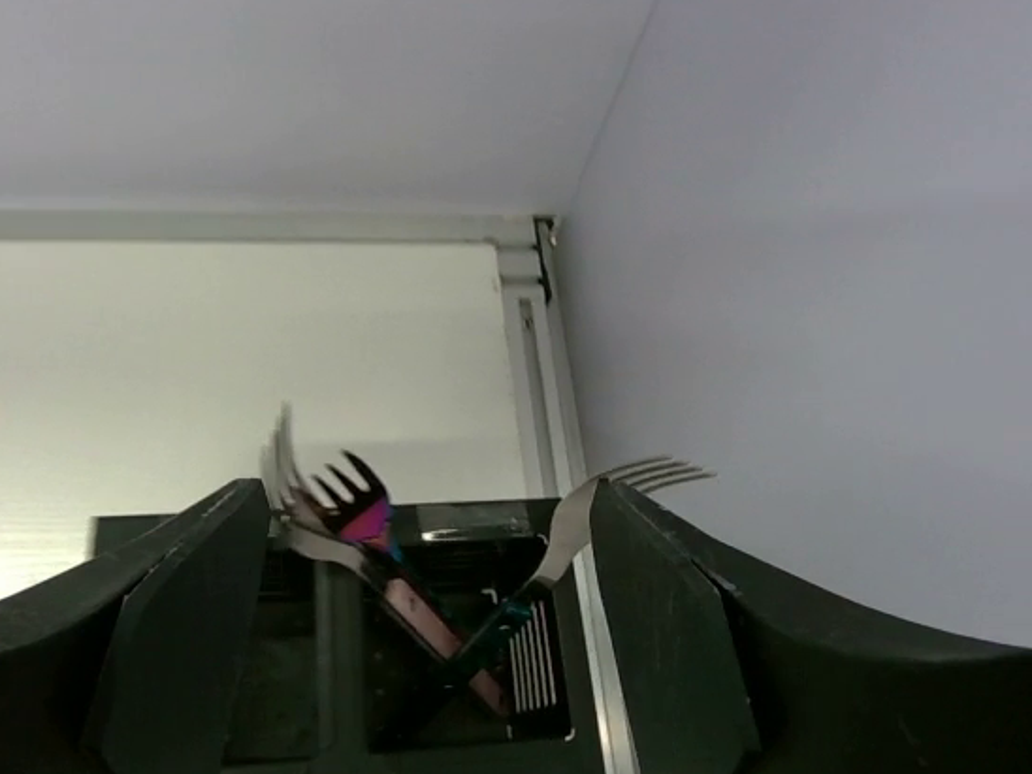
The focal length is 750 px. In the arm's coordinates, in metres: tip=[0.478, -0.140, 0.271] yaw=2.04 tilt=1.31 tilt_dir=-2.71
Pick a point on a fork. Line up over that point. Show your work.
Fork: pixel (660, 471)
Spot straight below the gripper: (377, 622)
Offset right in the picture ≈ 0.091 m
Offset up in the picture ≈ 0.041 m
Picture right, in the arm's axes = (cos(yaw), sin(yaw)) = (cos(2.04), sin(2.04)) = (-0.452, 0.892)
Picture up, in the arm's axes = (-sin(yaw), cos(yaw)) = (-0.892, -0.452)
Move = offset right × picture right + offset up × picture up = 0.091 × (-0.452, 0.892) + 0.041 × (-0.892, -0.452) = (-0.078, 0.063) m
Goal = tip + move = (0.478, -0.140) + (-0.078, 0.063) = (0.400, -0.077) m
Length of the move = √((-0.078)² + 0.063²) = 0.100 m
Lined up already (within 0.02 m)? 0.100 ≥ 0.02, so no
